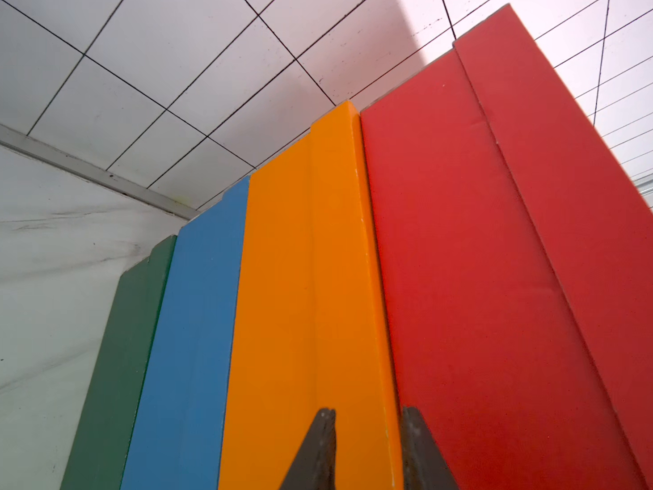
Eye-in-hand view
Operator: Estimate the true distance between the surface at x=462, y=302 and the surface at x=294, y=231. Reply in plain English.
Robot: The distance of the surface at x=462, y=302 from the surface at x=294, y=231 is about 12.8 cm.
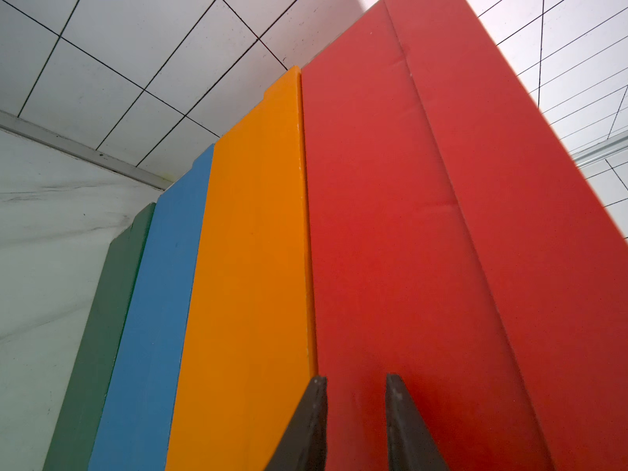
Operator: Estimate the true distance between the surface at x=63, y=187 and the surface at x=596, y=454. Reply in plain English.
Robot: The distance of the surface at x=63, y=187 from the surface at x=596, y=454 is about 53.5 cm.
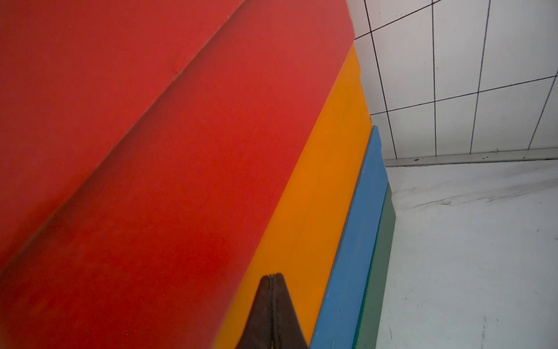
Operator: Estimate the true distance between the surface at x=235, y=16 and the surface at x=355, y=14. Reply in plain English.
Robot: The distance of the surface at x=235, y=16 from the surface at x=355, y=14 is about 31.6 cm.
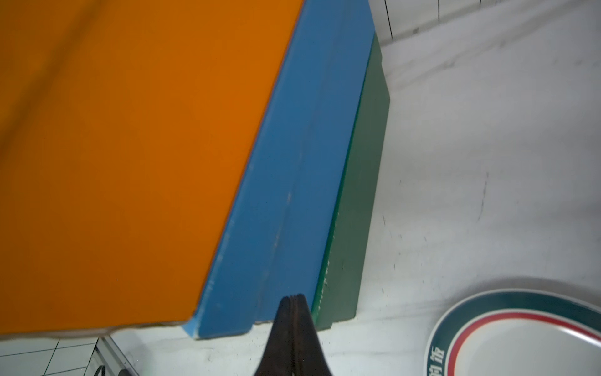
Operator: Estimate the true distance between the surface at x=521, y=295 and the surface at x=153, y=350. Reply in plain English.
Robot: The distance of the surface at x=521, y=295 from the surface at x=153, y=350 is about 63.2 cm.
